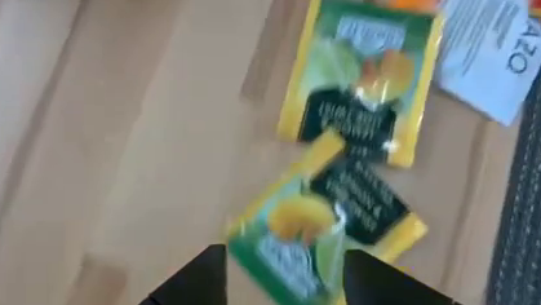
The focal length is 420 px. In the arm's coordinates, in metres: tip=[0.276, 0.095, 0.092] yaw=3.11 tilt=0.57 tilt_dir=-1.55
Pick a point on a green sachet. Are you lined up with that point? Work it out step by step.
Green sachet: pixel (326, 230)
Going straight down, the gripper lands at: (282, 275)
Error right in the picture ≈ 0.020 m
Error up in the picture ≈ 0.020 m
Picture right, in the arm's axes = (cos(yaw), sin(yaw)) = (cos(3.11), sin(3.11)) = (-1.000, 0.032)
Picture up, in the arm's axes = (-sin(yaw), cos(yaw)) = (-0.032, -1.000)
Move = error right × picture right + error up × picture up = 0.020 × (-1.000, 0.032) + 0.020 × (-0.032, -1.000) = (-0.021, -0.019) m
Goal = tip + move = (0.276, 0.095) + (-0.021, -0.019) = (0.255, 0.076) m
Distance to move = √((-0.021)² + (-0.019)²) = 0.028 m
Lined up (within 0.02 m)? 0.028 ≥ 0.02, so no
